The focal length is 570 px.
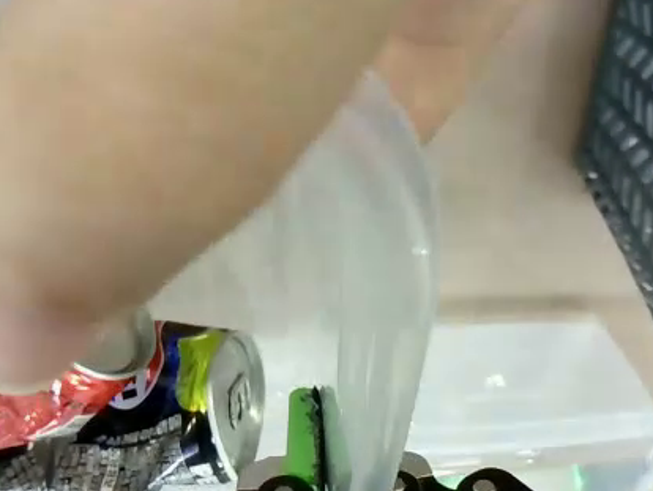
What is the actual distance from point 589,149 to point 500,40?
0.238 feet

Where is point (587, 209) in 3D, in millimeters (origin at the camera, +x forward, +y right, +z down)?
(291, 142, -22)

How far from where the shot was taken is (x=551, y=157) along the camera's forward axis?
0.27 meters

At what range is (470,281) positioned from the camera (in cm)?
31.9

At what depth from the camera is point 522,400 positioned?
15.36 inches

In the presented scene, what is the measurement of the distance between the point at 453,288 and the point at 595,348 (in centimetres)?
13.0

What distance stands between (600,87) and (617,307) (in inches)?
6.32

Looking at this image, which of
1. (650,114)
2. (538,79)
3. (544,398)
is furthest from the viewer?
(544,398)

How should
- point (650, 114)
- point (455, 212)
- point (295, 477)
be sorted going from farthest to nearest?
point (455, 212) > point (650, 114) > point (295, 477)

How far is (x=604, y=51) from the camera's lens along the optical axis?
0.771 feet

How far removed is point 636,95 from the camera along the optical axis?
210mm

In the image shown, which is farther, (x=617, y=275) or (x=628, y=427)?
(x=617, y=275)

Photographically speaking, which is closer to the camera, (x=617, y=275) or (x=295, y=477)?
(x=295, y=477)

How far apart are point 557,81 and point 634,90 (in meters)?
0.04

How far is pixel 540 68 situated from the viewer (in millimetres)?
242

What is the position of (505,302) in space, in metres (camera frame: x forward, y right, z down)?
(0.331, 0.107, 0.033)

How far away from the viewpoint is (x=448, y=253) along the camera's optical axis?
305 mm

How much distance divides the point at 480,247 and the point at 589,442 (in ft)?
0.39

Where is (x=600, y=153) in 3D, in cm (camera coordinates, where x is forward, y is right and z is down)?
(24.6, 12.8, -4.5)

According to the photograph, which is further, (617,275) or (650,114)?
(617,275)

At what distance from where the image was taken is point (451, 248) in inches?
11.95

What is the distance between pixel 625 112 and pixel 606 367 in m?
0.22

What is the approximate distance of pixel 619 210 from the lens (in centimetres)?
22.6
